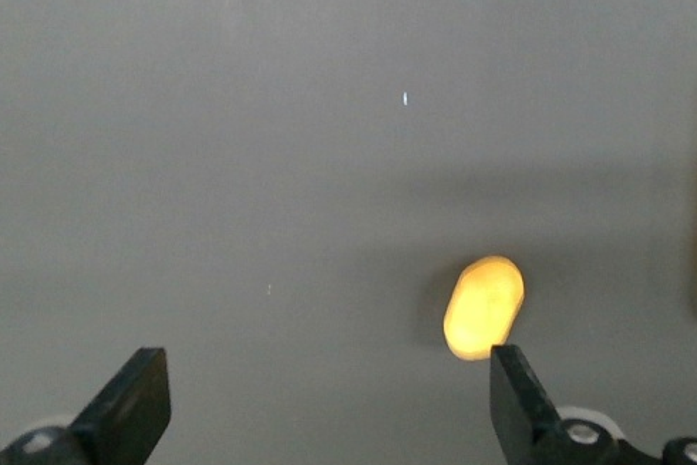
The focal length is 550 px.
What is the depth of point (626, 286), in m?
0.511
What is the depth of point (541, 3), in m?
0.462
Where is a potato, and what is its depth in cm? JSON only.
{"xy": [484, 306], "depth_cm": 45.9}
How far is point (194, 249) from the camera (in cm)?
51.9
